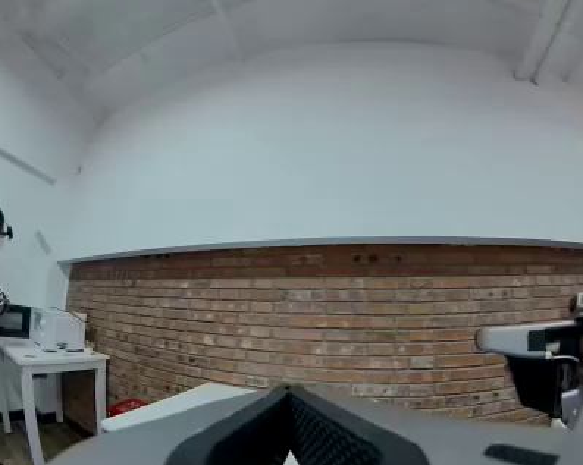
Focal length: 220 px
**Question:** Please tell me the depth of the surface at x=389, y=302 as seen from the camera.
**Answer:** 88.1 cm

**Question:** the depth at the surface at x=278, y=69?
**Answer:** 146.2 cm

**Question:** I'd like to know which is nearer the camera: the surface at x=439, y=320 or the surface at x=423, y=255.
**Answer:** the surface at x=439, y=320

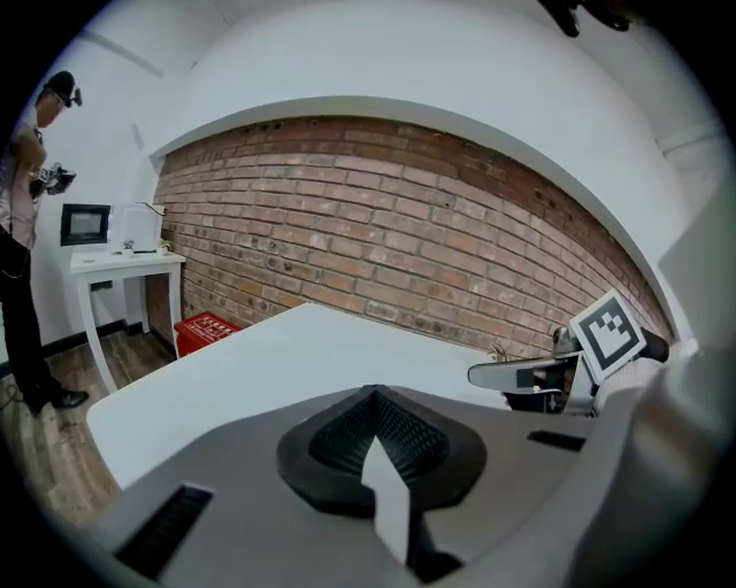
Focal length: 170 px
**Question:** Please tell me the depth of the surface at x=419, y=379 as seen from the camera.
**Answer:** 32.1 cm

**Question:** the depth at the surface at x=418, y=234?
**Answer:** 51.9 cm

